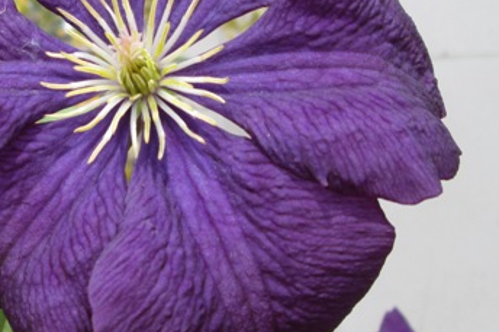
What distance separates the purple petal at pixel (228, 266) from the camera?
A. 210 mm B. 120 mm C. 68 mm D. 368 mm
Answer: A
